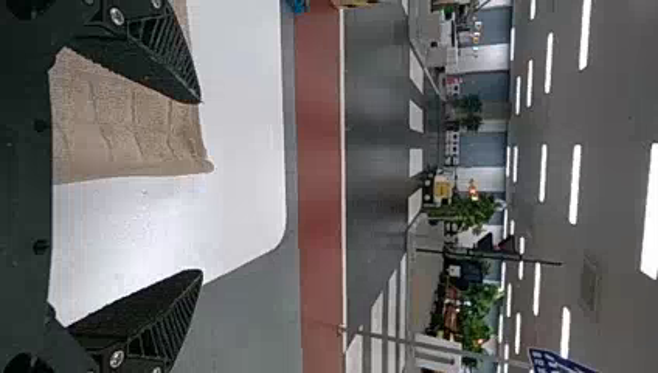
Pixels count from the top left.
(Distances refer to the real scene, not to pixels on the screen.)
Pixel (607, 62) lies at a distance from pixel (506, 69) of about 9.83 meters.
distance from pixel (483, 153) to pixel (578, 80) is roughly 8.53 meters
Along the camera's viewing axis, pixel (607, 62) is 4.36 meters out.
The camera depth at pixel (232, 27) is 0.37 meters.
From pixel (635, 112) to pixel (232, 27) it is 4.70 meters.
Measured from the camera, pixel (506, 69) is 13.16 meters away.
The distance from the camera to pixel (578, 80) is 5.52 meters.
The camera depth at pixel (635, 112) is 3.60 meters.
